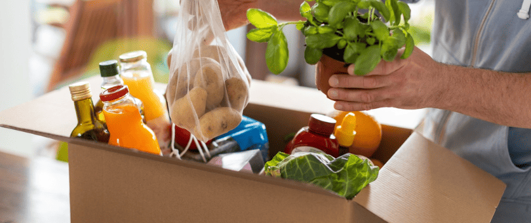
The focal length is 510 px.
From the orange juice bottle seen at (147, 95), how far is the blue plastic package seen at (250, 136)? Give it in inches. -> 8.4 inches
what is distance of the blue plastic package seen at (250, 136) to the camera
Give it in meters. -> 1.012 meters
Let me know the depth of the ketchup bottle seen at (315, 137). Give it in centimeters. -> 89.7 centimeters
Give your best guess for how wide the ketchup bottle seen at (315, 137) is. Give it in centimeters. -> 6.5 centimeters
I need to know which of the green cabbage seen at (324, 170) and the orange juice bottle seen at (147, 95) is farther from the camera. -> the orange juice bottle
